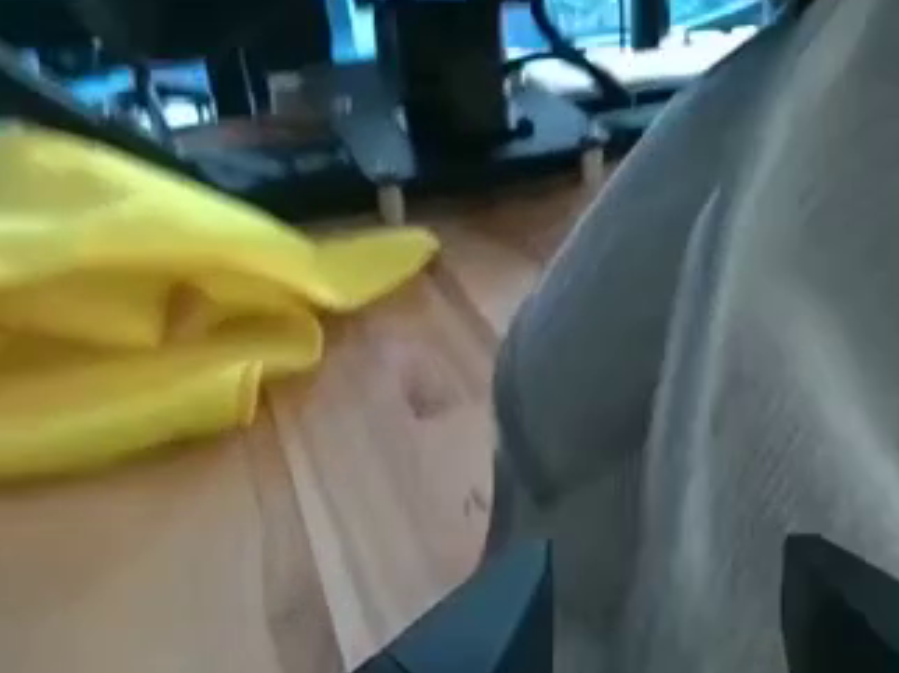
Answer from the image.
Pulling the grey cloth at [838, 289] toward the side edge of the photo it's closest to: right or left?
right
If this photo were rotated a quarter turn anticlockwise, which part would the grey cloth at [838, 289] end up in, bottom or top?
top
